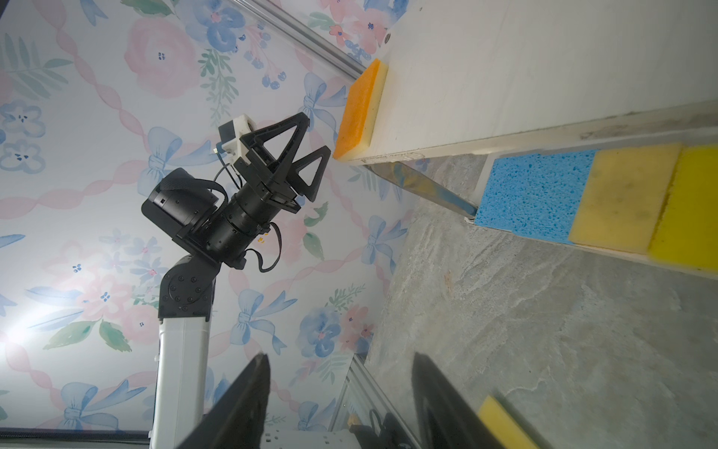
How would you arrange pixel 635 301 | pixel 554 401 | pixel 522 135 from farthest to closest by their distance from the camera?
pixel 554 401 > pixel 635 301 > pixel 522 135

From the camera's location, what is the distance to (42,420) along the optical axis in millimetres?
539

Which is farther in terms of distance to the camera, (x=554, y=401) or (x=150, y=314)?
(x=150, y=314)

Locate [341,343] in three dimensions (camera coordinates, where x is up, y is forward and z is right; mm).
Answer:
(-344, 780, 5)

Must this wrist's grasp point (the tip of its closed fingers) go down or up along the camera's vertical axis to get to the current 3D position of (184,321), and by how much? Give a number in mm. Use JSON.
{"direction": "down", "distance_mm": 62}

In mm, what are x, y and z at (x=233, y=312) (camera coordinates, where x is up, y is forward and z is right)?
(-210, 644, -271)

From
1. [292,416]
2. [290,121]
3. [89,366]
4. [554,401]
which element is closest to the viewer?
[290,121]

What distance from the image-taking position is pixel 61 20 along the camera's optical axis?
475mm

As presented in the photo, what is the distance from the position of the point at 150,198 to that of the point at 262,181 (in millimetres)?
136

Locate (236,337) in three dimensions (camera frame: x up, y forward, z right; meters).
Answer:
(-0.274, 0.655, -0.269)

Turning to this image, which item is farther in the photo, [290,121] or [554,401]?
[554,401]

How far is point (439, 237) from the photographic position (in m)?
0.64

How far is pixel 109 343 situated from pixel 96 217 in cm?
26.3

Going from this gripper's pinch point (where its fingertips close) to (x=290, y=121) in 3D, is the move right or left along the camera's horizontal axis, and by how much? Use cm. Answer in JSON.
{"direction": "left", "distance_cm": 5.7}

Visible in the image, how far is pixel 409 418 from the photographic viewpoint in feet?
1.80

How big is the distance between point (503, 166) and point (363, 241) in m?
0.42

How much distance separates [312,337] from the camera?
2.424 feet

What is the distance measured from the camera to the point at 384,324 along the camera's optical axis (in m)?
0.72

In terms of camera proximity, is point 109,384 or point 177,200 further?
point 109,384

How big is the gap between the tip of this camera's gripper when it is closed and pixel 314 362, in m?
0.74

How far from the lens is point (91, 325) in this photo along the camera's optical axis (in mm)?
539

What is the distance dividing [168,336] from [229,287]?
0.33 metres

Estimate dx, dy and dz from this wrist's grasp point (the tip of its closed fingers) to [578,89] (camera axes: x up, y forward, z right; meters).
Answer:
(0.109, 0.022, 0.112)

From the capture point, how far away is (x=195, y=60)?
56.7 centimetres

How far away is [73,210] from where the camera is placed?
0.50m

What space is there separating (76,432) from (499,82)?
0.96 meters

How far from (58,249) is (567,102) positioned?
2.532 feet
